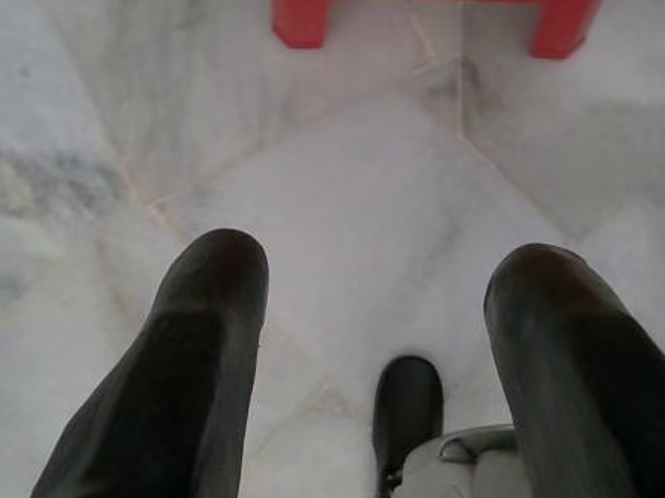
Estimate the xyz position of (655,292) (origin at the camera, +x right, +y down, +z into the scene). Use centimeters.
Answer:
(33.9, 4.6, 64.0)

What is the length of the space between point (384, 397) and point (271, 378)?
0.391 feet

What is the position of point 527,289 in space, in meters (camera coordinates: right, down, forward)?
(0.029, 0.006, 0.092)

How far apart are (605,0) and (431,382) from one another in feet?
1.50

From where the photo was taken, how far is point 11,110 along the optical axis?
68.5cm

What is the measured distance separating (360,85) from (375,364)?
300 mm

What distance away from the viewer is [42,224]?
66.9 centimetres

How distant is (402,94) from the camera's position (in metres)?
0.67

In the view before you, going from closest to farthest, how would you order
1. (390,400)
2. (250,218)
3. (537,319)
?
(537,319)
(390,400)
(250,218)

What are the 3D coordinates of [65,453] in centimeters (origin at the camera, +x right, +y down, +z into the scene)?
(-2.7, 2.1, 6.2)

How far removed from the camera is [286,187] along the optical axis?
25.98 inches

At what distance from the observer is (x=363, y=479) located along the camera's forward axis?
0.62 m

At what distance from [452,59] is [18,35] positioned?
488mm

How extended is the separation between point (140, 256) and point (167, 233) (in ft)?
0.12

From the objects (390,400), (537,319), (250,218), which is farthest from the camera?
(250,218)

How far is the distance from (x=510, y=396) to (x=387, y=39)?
2.065ft

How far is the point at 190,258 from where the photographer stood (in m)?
0.10

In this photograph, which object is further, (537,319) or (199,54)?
(199,54)

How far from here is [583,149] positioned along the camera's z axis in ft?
2.15

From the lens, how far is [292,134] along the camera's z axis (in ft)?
2.18

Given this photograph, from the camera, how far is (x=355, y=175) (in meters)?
0.66

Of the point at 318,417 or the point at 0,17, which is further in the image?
the point at 0,17

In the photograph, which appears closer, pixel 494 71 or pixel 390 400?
pixel 390 400
